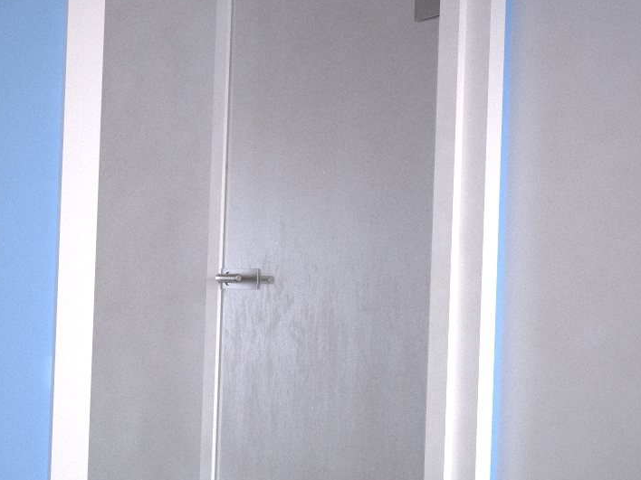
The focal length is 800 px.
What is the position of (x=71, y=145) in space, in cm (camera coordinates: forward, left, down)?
(119, 36, -13)

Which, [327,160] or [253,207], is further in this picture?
[253,207]

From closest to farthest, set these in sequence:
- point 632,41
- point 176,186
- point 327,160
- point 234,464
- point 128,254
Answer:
1. point 632,41
2. point 327,160
3. point 234,464
4. point 176,186
5. point 128,254

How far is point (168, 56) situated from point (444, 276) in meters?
1.73

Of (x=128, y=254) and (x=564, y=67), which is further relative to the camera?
(x=128, y=254)

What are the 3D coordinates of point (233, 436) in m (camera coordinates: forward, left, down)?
(2.37, 0.26, 0.59)

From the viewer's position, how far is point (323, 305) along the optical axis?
7.04ft

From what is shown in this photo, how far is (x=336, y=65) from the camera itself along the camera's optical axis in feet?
7.15

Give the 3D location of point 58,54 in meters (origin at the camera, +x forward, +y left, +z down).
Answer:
(1.19, 0.37, -0.26)

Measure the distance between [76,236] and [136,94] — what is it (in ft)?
7.34

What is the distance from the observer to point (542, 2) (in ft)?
6.08

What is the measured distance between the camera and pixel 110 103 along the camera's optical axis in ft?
11.4

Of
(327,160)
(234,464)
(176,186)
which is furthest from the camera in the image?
(176,186)

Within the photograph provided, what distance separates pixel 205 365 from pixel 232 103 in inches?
31.7

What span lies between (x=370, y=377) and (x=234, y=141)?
2.89 feet

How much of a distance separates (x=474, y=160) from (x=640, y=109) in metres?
0.38

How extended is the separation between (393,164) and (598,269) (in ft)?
1.91

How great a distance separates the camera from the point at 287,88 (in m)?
2.31

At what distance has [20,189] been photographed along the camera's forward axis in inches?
45.3

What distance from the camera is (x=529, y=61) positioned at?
6.13 feet

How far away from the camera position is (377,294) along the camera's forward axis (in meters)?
2.01

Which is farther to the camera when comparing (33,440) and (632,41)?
(632,41)

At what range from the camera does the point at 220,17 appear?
8.34ft
